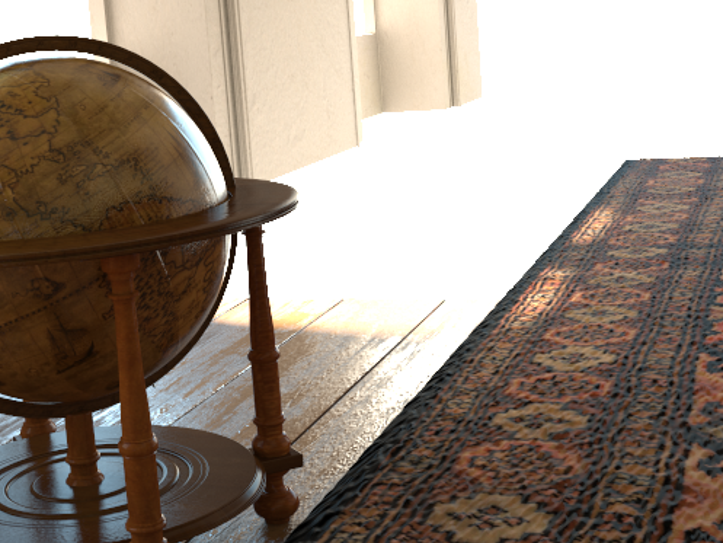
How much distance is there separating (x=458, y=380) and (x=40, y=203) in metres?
2.42

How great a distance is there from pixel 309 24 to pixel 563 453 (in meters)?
9.14

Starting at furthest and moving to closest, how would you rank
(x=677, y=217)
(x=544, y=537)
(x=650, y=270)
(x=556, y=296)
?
(x=677, y=217) > (x=650, y=270) > (x=556, y=296) > (x=544, y=537)

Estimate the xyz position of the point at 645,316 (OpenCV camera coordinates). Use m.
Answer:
(1.22, 0.19, 5.79)

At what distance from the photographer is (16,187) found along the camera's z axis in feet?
9.53

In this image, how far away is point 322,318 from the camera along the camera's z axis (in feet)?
20.5

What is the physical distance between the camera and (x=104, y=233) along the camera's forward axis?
289 centimetres

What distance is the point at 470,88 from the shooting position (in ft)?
63.3

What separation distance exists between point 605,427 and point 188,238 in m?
1.98

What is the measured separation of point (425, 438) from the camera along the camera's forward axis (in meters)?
4.34

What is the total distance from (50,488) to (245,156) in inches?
312

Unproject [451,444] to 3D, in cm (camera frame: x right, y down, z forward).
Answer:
(29, 56, 426)

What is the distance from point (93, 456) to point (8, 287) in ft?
2.31

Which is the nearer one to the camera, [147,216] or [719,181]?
[147,216]

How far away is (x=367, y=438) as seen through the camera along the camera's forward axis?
445 centimetres

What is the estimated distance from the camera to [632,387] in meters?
4.76

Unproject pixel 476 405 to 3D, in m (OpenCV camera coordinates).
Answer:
(0.40, 0.47, 4.65)

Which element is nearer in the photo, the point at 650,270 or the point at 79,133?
the point at 79,133

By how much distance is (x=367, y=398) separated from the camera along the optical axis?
4.91 meters

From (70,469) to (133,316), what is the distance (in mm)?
776

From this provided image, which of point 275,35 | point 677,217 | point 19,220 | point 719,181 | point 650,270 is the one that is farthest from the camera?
point 275,35

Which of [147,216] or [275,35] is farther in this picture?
[275,35]

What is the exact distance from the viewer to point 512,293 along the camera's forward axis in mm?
6384
